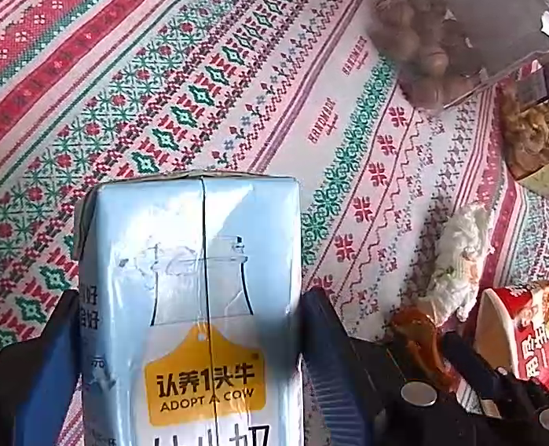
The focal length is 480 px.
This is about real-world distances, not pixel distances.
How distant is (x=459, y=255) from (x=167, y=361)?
0.792 feet

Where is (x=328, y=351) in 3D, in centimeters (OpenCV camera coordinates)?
(1.2, 2.8, 10.2)

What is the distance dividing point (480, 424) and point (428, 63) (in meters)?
0.286

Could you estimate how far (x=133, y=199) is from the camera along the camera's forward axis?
0.315 feet

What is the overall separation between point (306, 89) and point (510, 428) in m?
0.253

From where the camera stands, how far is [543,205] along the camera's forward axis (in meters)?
0.407

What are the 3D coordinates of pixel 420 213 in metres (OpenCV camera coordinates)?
(0.100, -0.005, 0.320)

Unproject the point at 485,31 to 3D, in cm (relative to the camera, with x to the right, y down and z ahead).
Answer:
(13.9, -11.7, 27.0)

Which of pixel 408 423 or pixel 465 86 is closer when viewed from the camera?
pixel 408 423

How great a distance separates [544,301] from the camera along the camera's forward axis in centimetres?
30.0

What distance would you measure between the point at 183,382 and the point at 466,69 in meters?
0.290

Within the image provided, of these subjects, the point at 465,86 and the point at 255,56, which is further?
the point at 465,86

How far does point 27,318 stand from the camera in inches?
7.44

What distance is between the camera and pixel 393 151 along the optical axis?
0.324 meters

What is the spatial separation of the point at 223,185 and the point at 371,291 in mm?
198

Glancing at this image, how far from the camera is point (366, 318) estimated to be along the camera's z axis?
27.8 centimetres

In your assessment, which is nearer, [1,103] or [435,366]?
[1,103]

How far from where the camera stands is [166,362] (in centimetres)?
10.0

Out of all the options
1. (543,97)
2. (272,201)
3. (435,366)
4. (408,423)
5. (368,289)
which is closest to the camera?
(408,423)

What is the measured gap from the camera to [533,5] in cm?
23.6

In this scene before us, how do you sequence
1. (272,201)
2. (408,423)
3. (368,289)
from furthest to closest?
(368,289) → (272,201) → (408,423)

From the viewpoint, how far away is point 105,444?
0.316 feet

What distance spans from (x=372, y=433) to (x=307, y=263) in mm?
188
